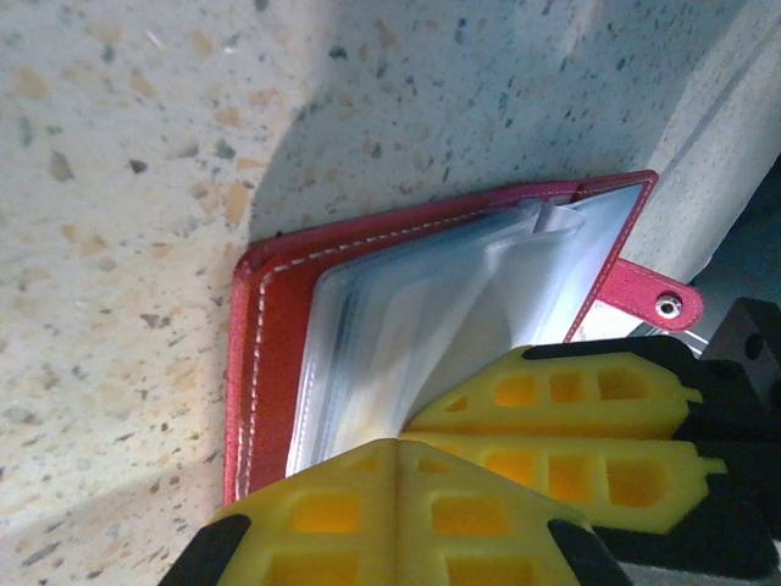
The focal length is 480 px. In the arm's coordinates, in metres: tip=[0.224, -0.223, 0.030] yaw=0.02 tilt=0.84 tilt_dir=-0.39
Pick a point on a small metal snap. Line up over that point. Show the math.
Small metal snap: pixel (668, 305)
Spot straight below the gripper: (359, 431)
Gap right in the image ≈ 0.154 m
Gap up in the image ≈ -0.058 m (as if seen from straight overhead; perspective puts the point's pixel above the landing spot)
Image right, in the arm's axes = (cos(yaw), sin(yaw)) = (cos(0.02), sin(0.02)) = (1.000, 0.020)
Image up, in the arm's axes = (-sin(yaw), cos(yaw)) = (-0.020, 1.000)
Move = gap right × image right + gap up × image up = 0.154 × (1.000, 0.020) + (-0.058) × (-0.020, 1.000) = (0.155, -0.055) m
New position = tip + move = (0.224, -0.223) + (0.155, -0.055) = (0.379, -0.278) m
Length of the move = √(0.155² + (-0.055)²) = 0.164 m
Lined up to begin with (within 0.02 m)? 0.164 ≥ 0.02, so no
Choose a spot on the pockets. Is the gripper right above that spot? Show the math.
Pockets: pixel (421, 315)
Spot straight below the gripper: (359, 431)
Gap right in the image ≈ 0.018 m
Gap up in the image ≈ 0.021 m
Image right, in the arm's axes = (cos(yaw), sin(yaw)) = (cos(0.02), sin(0.02)) = (1.000, 0.020)
Image up, in the arm's axes = (-sin(yaw), cos(yaw)) = (-0.020, 1.000)
Move = gap right × image right + gap up × image up = 0.018 × (1.000, 0.020) + 0.021 × (-0.020, 1.000) = (0.018, 0.021) m
New position = tip + move = (0.224, -0.223) + (0.018, 0.021) = (0.242, -0.202) m
Length of the move = √(0.018² + 0.021²) = 0.028 m
Lined up (within 0.02 m)? 0.028 ≥ 0.02, so no
